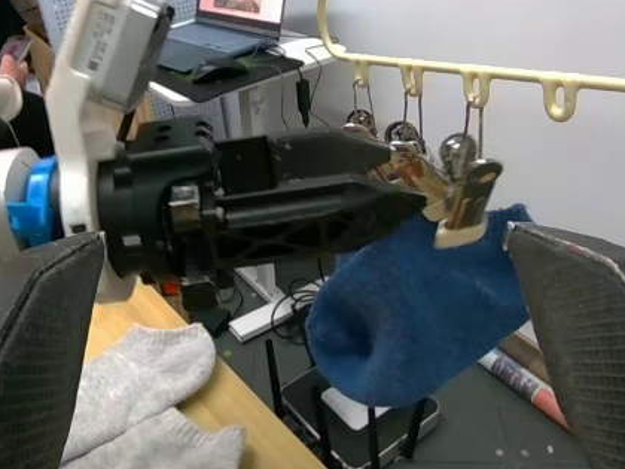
Can you tell how far the spot at pixel 232,451 is from the camera?
Answer: Roughly 39.4 centimeters from the viewpoint.
If I drew a straight line from the spot at pixel 232,451 to the spot at pixel 98,100, how long would it be?
Answer: Around 27.8 centimeters.
Depth estimate for the spot at pixel 174,407, please.
Answer: About 44.4 centimeters.
